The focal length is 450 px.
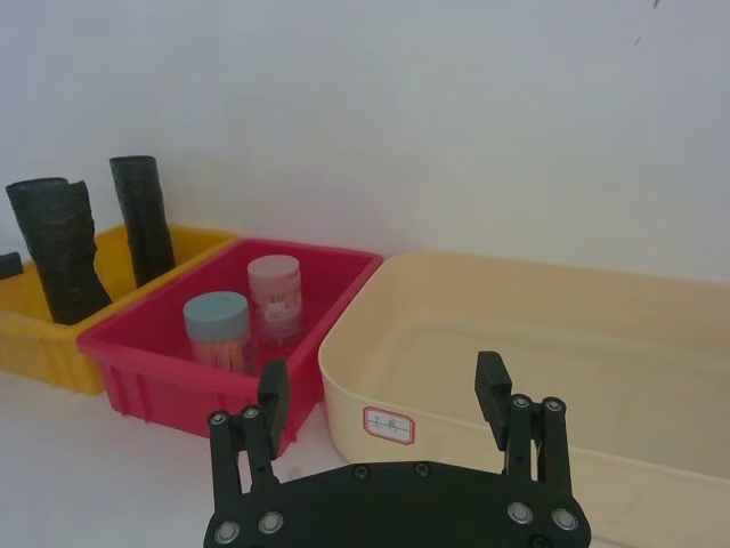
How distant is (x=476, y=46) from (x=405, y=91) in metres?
0.072

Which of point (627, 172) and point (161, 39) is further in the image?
point (161, 39)

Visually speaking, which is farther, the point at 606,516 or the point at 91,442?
the point at 91,442

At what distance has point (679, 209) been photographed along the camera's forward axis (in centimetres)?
38.0

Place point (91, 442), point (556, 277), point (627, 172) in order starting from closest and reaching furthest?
point (91, 442), point (627, 172), point (556, 277)

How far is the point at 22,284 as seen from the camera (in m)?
0.460

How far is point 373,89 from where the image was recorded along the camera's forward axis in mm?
425

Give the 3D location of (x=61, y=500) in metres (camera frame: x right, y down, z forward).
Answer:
(-0.203, 0.150, 0.295)

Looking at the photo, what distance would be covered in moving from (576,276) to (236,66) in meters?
0.400

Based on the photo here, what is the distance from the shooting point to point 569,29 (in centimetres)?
35.1

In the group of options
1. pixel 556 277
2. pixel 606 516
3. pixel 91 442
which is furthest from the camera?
pixel 556 277

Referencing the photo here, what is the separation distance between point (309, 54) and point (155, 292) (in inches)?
10.53

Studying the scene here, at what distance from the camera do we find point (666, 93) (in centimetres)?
34.8

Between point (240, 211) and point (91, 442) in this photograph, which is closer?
point (91, 442)

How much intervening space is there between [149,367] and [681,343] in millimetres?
454

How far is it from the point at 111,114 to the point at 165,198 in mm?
116

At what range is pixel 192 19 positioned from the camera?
1.490 feet

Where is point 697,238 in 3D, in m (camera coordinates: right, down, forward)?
(0.286, -0.031, 0.384)

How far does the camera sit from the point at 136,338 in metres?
0.380

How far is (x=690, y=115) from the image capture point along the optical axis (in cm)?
34.9

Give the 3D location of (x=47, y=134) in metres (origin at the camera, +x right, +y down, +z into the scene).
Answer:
(-0.422, -0.185, 0.585)

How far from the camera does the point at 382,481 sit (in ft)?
0.369

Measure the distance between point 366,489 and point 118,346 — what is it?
285 millimetres
